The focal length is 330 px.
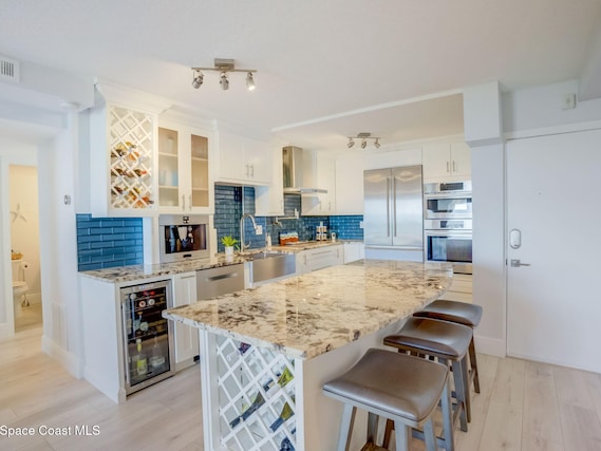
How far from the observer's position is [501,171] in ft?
9.47

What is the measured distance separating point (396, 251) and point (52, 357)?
3998 mm

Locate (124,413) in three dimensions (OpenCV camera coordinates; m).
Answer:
(-1.19, 1.27, 2.19)

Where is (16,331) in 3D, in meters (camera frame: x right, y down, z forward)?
(-3.31, 1.23, 3.75)

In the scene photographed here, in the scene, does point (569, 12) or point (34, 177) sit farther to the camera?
point (34, 177)

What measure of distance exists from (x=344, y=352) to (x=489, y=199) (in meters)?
2.20

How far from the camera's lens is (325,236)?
5.44 meters

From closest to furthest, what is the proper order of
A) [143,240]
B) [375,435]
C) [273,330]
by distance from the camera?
[273,330] < [375,435] < [143,240]

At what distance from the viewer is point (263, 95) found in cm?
278

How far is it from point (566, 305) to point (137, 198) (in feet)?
12.0

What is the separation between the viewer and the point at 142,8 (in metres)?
1.60

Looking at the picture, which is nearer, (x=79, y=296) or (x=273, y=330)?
(x=273, y=330)

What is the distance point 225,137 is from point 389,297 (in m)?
2.63

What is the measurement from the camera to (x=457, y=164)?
13.4 ft

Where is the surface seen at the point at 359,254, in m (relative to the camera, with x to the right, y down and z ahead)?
(0.89, 0.43, 4.96)

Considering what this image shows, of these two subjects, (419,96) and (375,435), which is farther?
(419,96)

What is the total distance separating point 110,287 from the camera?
2.32m

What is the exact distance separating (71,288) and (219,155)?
183 centimetres

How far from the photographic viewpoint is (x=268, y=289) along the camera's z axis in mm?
1912

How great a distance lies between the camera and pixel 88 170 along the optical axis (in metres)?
2.66

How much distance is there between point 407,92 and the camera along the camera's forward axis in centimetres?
278

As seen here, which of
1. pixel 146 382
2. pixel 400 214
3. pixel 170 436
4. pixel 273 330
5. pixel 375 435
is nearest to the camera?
pixel 273 330

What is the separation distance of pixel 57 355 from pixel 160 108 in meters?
2.43
